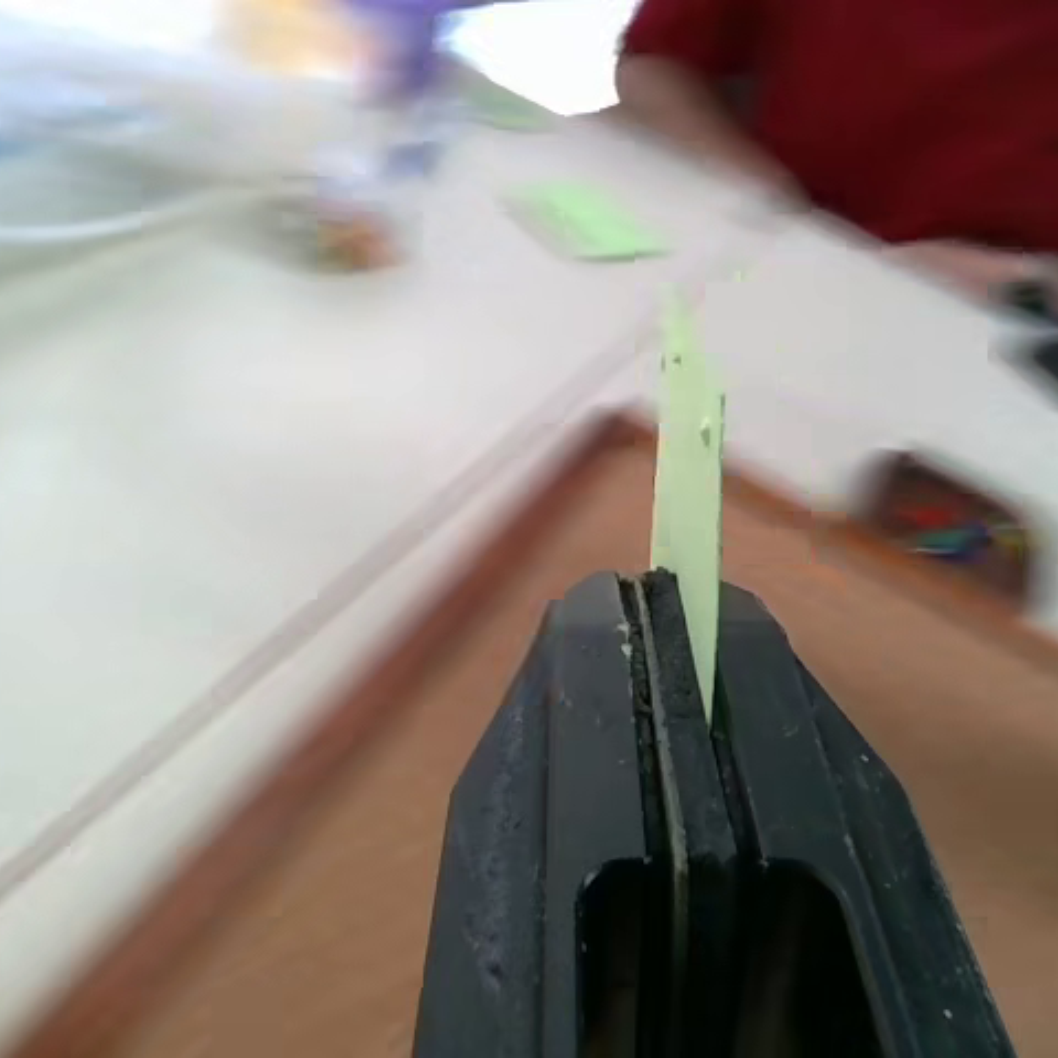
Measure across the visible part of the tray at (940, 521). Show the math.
Real size ≈ 8.0 cm
Edges: (872, 485), (1033, 571)
Size in the image = √((1033 - 872)² + (571 - 485)²) = 183 px
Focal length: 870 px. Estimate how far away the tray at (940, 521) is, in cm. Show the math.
Depth = focal length · real size / size in the image = 870 · 8.0 / 183 = 38.0 cm
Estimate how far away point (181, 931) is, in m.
0.198
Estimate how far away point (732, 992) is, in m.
0.061
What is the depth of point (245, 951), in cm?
19.8
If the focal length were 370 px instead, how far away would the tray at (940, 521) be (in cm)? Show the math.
Depth = focal length · real size / size in the image = 370 · 8.0 / 183 = 16.2 cm
